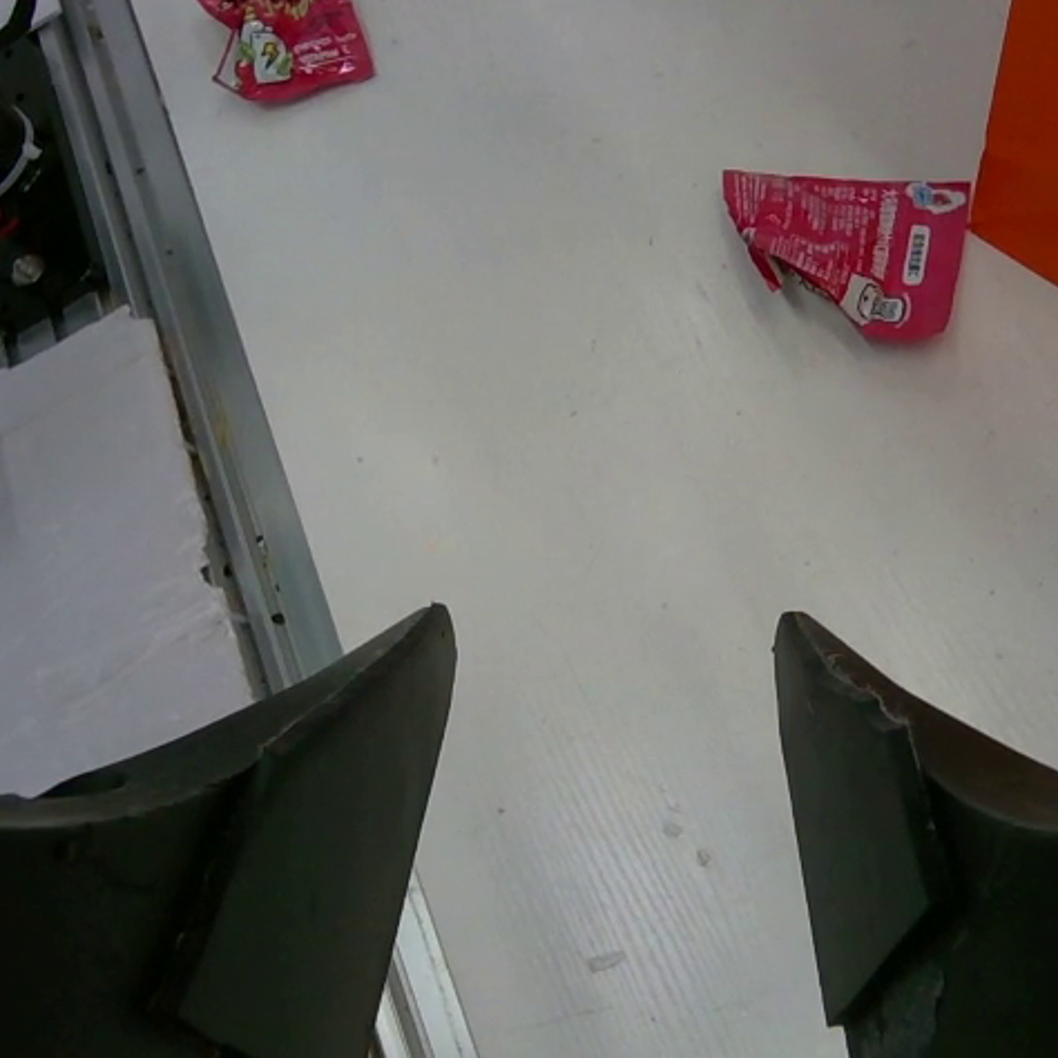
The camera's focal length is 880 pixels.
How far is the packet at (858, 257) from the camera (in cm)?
37.2
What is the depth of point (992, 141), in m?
0.320
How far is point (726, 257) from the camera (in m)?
0.390
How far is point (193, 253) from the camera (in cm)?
46.3
